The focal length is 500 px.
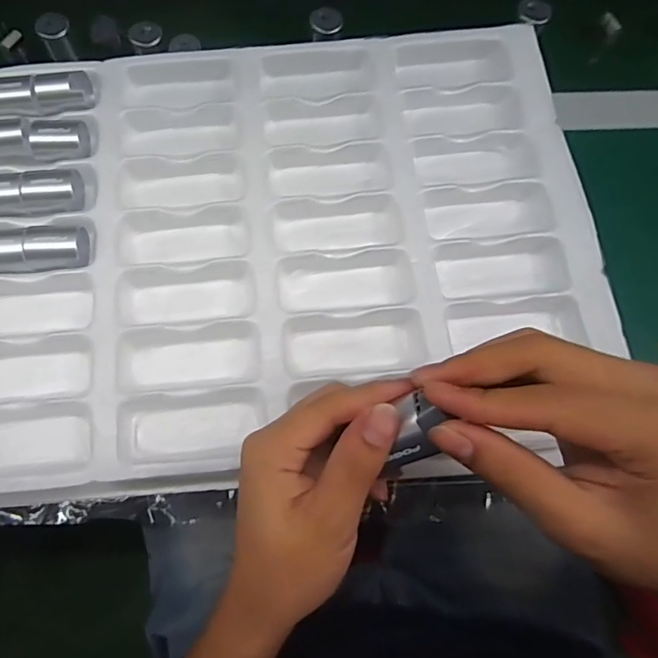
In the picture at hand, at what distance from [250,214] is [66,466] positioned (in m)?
0.21

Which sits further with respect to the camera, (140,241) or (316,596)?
(140,241)

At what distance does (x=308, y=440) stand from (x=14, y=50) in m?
0.47

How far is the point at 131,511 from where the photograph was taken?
1.046 feet

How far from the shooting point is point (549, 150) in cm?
38.7

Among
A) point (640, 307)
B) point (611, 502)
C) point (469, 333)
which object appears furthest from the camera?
point (640, 307)

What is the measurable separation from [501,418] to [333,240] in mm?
197

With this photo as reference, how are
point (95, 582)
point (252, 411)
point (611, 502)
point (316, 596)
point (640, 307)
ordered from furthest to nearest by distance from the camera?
1. point (95, 582)
2. point (640, 307)
3. point (252, 411)
4. point (316, 596)
5. point (611, 502)

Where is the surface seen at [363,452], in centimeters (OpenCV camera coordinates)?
(1.4, 5.5, 23.4)

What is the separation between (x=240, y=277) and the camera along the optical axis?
35.3 cm

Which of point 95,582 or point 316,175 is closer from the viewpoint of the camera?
point 316,175

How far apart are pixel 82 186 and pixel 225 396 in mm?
189

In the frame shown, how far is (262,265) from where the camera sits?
0.34 metres

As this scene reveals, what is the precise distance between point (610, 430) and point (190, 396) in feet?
0.72

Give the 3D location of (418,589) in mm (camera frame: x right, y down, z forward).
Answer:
(76, 231, 473)

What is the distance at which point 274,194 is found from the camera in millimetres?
368

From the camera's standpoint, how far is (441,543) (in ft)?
1.60

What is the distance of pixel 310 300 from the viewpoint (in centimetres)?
35.2

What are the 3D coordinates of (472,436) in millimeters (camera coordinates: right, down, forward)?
(59, 44, 224)

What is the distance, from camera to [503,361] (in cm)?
23.2

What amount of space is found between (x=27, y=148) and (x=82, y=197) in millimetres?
52

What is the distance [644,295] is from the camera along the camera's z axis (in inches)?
21.56

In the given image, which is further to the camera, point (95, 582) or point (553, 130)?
point (95, 582)
